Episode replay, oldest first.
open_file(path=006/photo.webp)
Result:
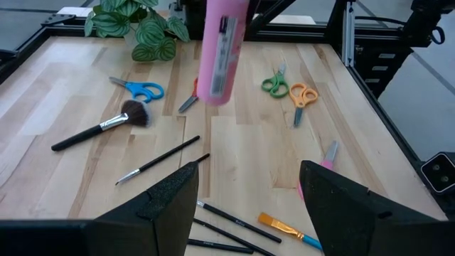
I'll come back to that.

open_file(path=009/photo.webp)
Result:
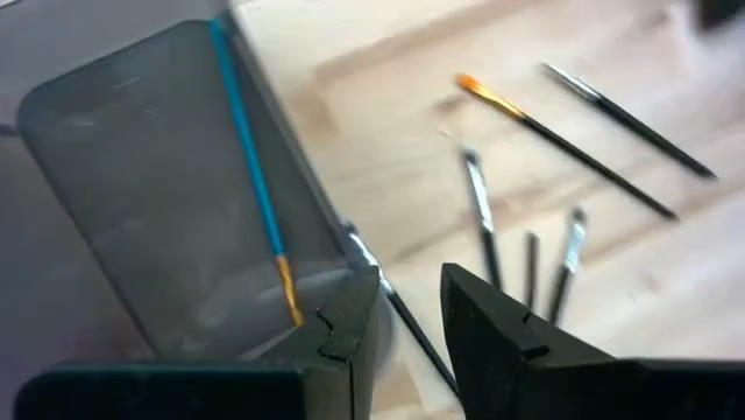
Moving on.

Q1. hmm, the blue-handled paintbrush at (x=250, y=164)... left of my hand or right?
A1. Left

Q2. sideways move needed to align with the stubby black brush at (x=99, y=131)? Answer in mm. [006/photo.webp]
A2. Left: 221 mm

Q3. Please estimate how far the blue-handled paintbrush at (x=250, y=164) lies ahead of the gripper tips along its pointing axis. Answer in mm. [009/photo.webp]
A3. About 111 mm

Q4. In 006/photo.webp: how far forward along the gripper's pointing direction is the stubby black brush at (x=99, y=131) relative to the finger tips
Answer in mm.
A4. About 250 mm

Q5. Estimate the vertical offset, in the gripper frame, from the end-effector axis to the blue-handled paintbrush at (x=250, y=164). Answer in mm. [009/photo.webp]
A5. Up: 9 mm

